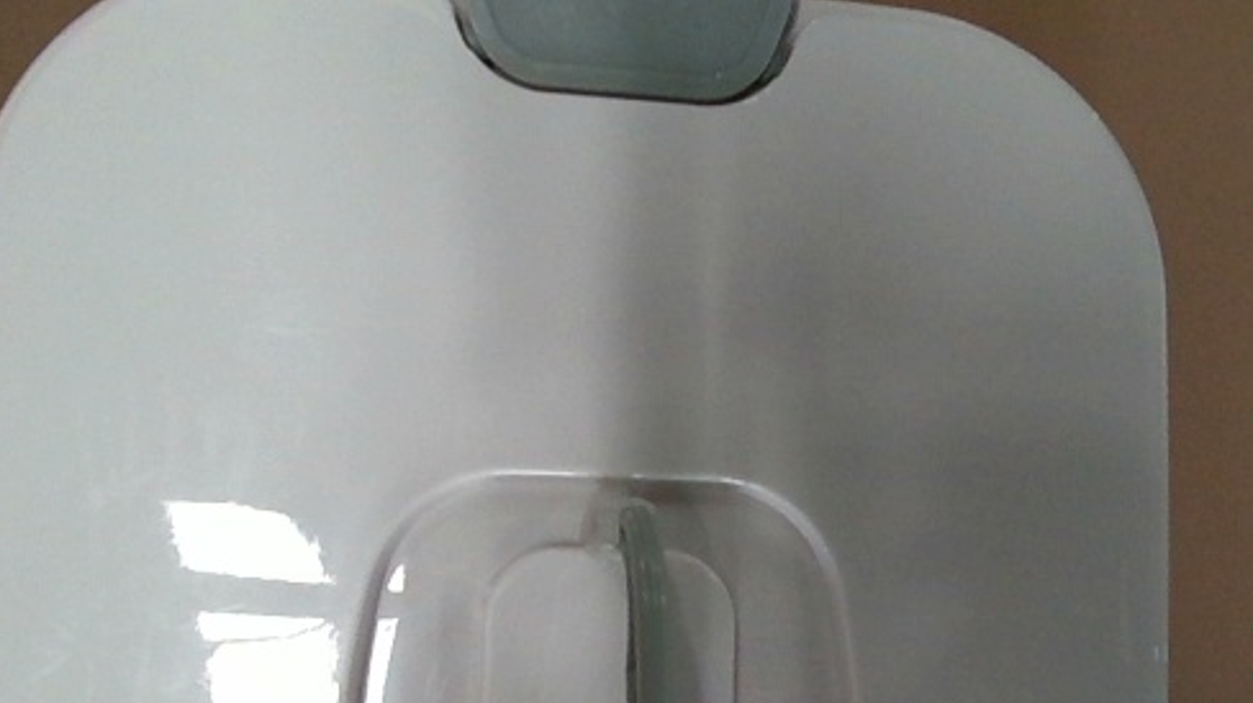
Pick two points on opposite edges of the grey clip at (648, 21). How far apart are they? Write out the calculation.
Real span ≈ 6.5 cm
Opposite edges: (466, 2), (783, 36)
Span in the image = sqrt((783 - 466)^2 + (36 - 2)^2) = 319 px
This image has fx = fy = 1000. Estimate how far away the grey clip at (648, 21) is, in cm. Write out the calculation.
Distance from the camera = focal length * real span / span in the image = 1000 * 6.5 / 319 = 20.4 cm
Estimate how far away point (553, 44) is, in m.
0.200
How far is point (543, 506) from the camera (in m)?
0.193
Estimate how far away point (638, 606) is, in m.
0.185
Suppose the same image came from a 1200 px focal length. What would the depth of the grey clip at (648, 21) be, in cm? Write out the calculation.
Distance from the camera = focal length * real span / span in the image = 1200 * 6.5 / 319 = 24.5 cm
